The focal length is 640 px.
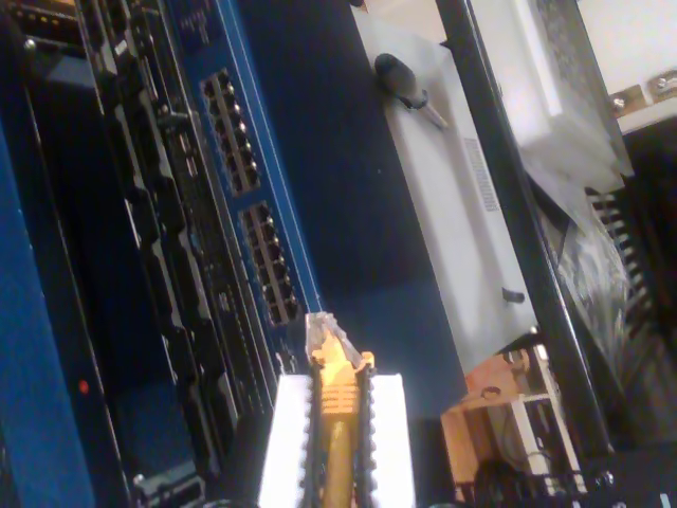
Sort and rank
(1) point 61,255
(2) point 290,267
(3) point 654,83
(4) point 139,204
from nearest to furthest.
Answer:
1. (2) point 290,267
2. (4) point 139,204
3. (1) point 61,255
4. (3) point 654,83

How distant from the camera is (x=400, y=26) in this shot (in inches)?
33.56

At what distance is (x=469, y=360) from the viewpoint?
2.405 ft

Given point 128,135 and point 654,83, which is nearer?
point 128,135

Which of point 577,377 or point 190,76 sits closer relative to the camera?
point 577,377

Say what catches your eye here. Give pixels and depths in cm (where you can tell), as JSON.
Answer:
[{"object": "yellow cable", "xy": [336, 418]}, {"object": "port rows", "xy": [249, 212], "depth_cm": 45.7}]

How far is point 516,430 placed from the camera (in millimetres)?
2675

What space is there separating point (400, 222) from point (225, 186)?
18.3cm

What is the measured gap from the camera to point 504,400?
2.655 meters

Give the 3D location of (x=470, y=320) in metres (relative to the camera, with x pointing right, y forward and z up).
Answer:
(0.147, 0.765, -0.081)

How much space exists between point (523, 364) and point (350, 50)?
88.21 inches

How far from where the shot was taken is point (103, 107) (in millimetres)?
501

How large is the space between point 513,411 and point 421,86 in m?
2.073

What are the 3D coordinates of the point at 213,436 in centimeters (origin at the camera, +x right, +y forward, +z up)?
(-9.6, 46.8, -13.3)

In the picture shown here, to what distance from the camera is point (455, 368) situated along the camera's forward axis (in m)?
0.589

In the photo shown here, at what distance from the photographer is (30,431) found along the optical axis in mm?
515

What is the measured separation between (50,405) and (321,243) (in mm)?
269

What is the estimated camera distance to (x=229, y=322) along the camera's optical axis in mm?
459
